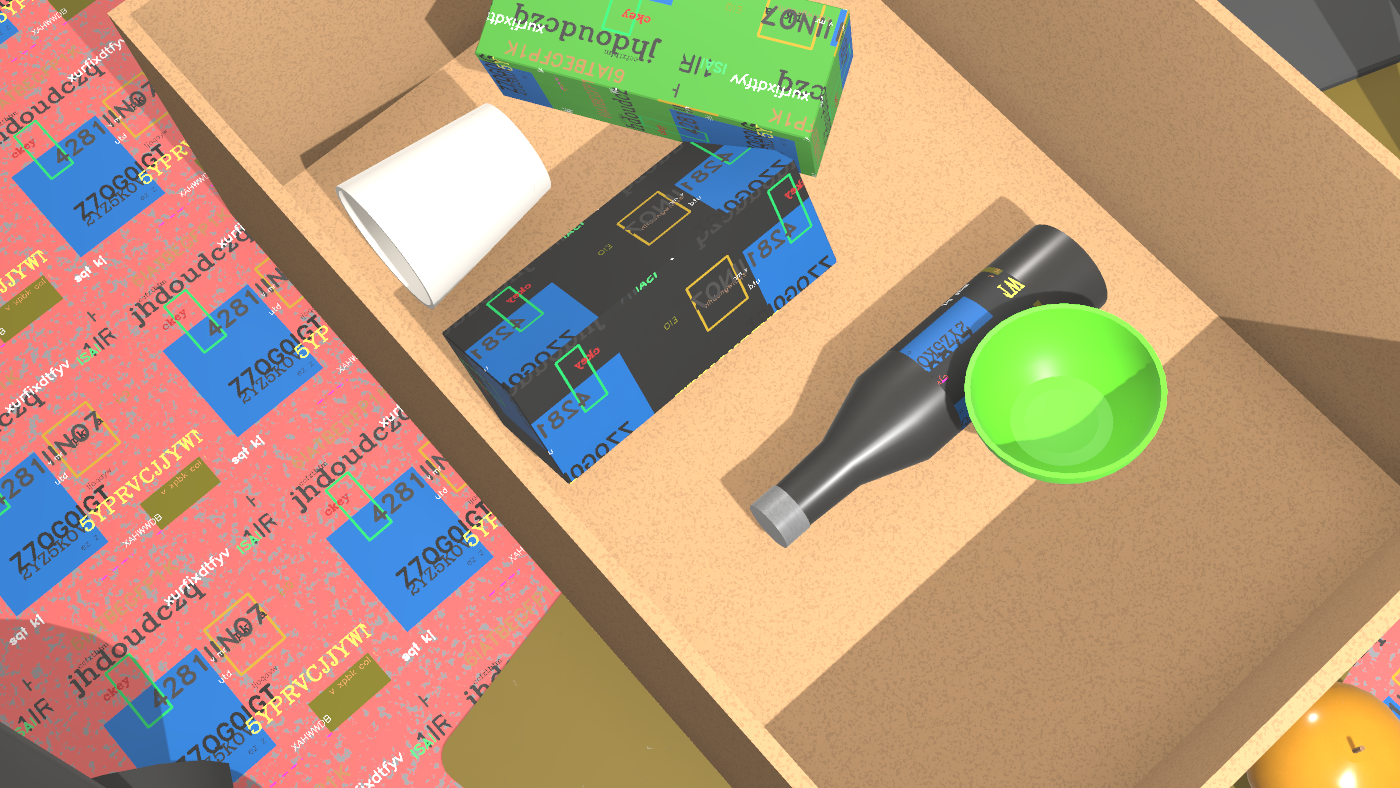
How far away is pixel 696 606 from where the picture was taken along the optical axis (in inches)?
36.30

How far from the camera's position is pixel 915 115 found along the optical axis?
1.02 meters

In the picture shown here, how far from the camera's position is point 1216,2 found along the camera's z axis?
0.80 m

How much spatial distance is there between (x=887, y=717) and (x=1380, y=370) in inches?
12.53

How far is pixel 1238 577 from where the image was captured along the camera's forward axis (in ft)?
3.04

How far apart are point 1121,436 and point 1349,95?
0.30 m

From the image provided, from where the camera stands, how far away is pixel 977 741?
89.7cm

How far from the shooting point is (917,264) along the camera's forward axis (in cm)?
99.0

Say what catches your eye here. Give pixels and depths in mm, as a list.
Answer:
- box (680, 67): 885 mm
- bottle (925, 381): 902 mm

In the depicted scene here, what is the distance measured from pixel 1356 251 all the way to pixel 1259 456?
6.32 inches

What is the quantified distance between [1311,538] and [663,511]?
0.36 metres

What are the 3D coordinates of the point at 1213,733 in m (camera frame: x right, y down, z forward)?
(0.246, 0.163, 0.804)

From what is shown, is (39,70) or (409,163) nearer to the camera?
(409,163)

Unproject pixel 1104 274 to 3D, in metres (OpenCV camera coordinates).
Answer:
(0.238, -0.070, 0.987)

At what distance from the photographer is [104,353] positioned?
3.208 ft

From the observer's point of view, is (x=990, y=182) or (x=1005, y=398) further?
(x=990, y=182)

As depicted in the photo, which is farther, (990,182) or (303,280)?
(990,182)

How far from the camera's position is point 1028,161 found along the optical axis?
1.01m
